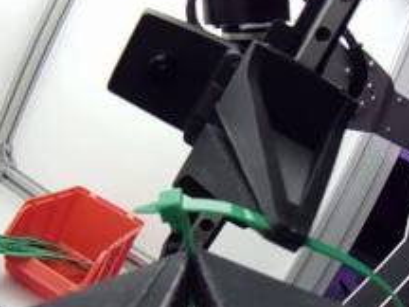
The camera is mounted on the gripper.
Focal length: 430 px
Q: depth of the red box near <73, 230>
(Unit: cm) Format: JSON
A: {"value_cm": 75.1}
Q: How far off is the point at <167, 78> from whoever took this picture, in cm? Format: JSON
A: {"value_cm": 19.7}
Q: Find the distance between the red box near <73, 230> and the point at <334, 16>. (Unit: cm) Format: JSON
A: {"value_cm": 68.5}
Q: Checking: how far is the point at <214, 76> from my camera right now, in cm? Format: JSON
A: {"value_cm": 18.9}
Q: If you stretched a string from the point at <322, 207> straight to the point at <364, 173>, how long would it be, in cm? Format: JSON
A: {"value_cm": 9.9}
